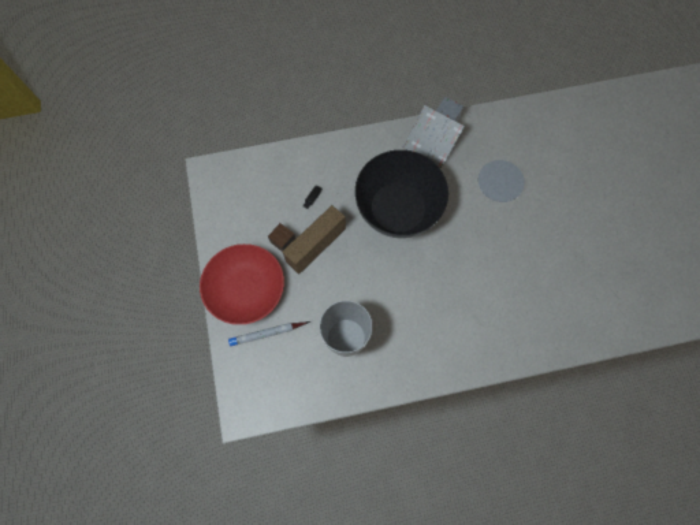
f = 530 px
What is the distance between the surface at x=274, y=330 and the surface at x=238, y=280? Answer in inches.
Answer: about 5 in
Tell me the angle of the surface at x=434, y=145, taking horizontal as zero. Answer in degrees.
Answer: about 35 degrees
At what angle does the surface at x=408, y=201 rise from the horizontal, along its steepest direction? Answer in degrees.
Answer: about 0 degrees
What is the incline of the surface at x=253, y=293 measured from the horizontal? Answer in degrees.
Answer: about 0 degrees
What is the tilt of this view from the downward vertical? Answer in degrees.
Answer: about 18 degrees
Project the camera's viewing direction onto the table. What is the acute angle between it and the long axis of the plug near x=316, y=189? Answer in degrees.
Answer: about 32 degrees
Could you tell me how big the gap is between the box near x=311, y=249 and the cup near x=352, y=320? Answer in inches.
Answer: about 4 in
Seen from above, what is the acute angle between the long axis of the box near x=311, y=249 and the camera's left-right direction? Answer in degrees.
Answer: about 46 degrees
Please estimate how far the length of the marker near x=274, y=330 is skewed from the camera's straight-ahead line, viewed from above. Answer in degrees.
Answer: about 76 degrees
